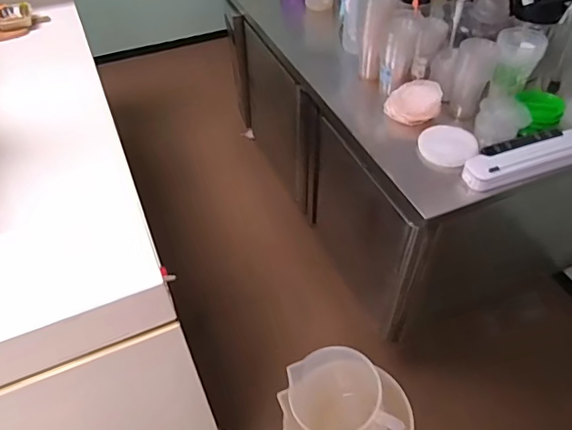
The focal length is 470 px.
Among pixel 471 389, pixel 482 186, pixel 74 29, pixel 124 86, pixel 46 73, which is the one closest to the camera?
pixel 482 186

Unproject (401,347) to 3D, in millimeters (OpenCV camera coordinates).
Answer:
(340, 389, 1382)

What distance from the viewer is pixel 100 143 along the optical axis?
4.172 feet

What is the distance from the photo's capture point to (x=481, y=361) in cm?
125.0

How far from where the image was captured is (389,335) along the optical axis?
1395 mm

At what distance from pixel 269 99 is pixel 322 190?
50.8cm

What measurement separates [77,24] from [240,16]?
0.610 meters

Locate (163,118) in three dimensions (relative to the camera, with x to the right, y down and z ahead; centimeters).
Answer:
(-65.9, -51.5, 252.3)

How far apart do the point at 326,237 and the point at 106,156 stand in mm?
781

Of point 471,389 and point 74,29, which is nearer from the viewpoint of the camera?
point 471,389

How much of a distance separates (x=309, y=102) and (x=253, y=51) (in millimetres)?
546

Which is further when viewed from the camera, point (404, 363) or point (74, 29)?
point (74, 29)

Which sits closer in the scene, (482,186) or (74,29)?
(482,186)

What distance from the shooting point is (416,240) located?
1.157m

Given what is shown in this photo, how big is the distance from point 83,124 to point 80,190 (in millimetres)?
240

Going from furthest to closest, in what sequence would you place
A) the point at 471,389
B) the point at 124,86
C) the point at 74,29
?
the point at 124,86, the point at 74,29, the point at 471,389

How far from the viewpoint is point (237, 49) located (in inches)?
76.89

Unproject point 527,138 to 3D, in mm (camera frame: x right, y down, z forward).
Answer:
(588, -186, 1147)

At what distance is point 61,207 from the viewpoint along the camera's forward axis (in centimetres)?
113.5

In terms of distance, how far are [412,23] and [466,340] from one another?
854 millimetres

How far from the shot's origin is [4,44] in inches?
64.68

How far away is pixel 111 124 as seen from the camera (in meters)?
1.322

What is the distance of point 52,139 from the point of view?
1277 millimetres
